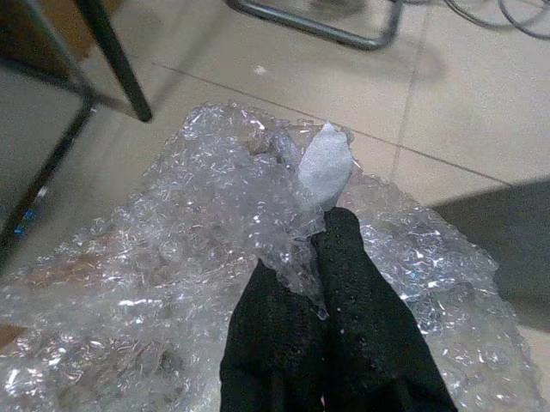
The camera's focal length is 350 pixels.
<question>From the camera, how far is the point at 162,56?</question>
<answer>About 783 millimeters.</answer>
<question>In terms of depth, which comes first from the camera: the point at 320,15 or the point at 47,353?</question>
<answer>The point at 47,353.</answer>
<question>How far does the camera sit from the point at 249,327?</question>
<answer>About 62 millimeters.</answer>
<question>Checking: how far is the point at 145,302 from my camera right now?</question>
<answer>About 112 millimeters.</answer>
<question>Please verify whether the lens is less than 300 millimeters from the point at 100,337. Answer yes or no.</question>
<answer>Yes.</answer>
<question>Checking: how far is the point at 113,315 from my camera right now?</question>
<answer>About 112 millimeters.</answer>
